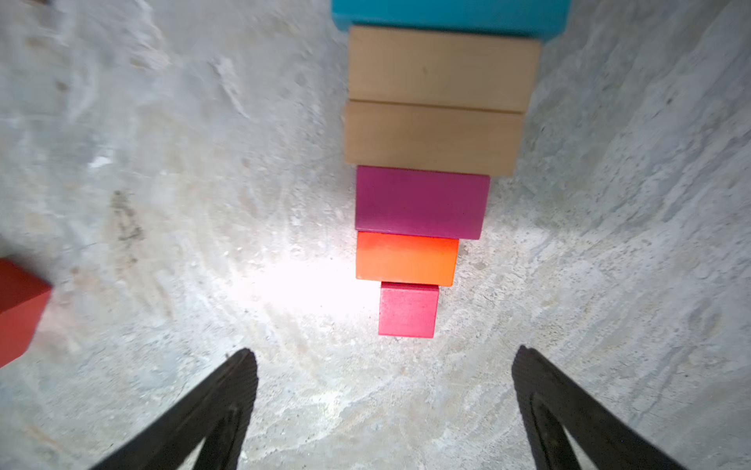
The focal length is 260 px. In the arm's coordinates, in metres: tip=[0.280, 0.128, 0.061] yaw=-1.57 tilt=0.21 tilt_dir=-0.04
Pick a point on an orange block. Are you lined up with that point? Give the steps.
Orange block: pixel (394, 258)
Spot straight below the gripper: (383, 308)
Gap right in the image ~ 0.006 m
Gap up in the image ~ 0.028 m
Image right, in the arm's axes = (cos(yaw), sin(yaw)) = (cos(-1.57), sin(-1.57)) = (0.001, -1.000)
Image up, in the arm's axes = (-sin(yaw), cos(yaw)) = (1.000, 0.001)
Move = gap right * image right + gap up * image up = 0.006 * (0.001, -1.000) + 0.028 * (1.000, 0.001) = (0.028, -0.006) m
Goal = tip + move = (0.280, 0.128) + (0.028, -0.006) = (0.308, 0.122) m
Length of the move = sqrt(0.028**2 + (-0.006)**2) = 0.029 m
Lined up (within 0.02 m)? 0.029 >= 0.02, so no
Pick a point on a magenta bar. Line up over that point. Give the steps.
Magenta bar: pixel (408, 201)
Spot straight below the gripper: (383, 308)
Gap right in the image ~ 0.011 m
Gap up in the image ~ 0.055 m
Image right, in the arm's axes = (cos(yaw), sin(yaw)) = (cos(-1.57), sin(-1.57)) = (0.001, -1.000)
Image up, in the arm's axes = (-sin(yaw), cos(yaw)) = (1.000, 0.001)
Move = gap right * image right + gap up * image up = 0.011 * (0.001, -1.000) + 0.055 * (1.000, 0.001) = (0.055, -0.011) m
Goal = tip + move = (0.280, 0.128) + (0.055, -0.011) = (0.335, 0.117) m
Length of the move = sqrt(0.055**2 + (-0.011)**2) = 0.056 m
Lined up before the move (within 0.02 m)? 0.056 >= 0.02, so no
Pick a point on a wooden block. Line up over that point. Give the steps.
Wooden block: pixel (408, 65)
Spot straight below the gripper: (383, 308)
Gap right in the image ~ 0.009 m
Gap up in the image ~ 0.108 m
Image right, in the arm's axes = (cos(yaw), sin(yaw)) = (cos(-1.57), sin(-1.57)) = (0.001, -1.000)
Image up, in the arm's axes = (-sin(yaw), cos(yaw)) = (1.000, 0.001)
Move = gap right * image right + gap up * image up = 0.009 * (0.001, -1.000) + 0.108 * (1.000, 0.001) = (0.108, -0.009) m
Goal = tip + move = (0.280, 0.128) + (0.108, -0.009) = (0.388, 0.119) m
Length of the move = sqrt(0.108**2 + (-0.009)**2) = 0.108 m
Lined up before the move (within 0.02 m)? 0.108 >= 0.02, so no
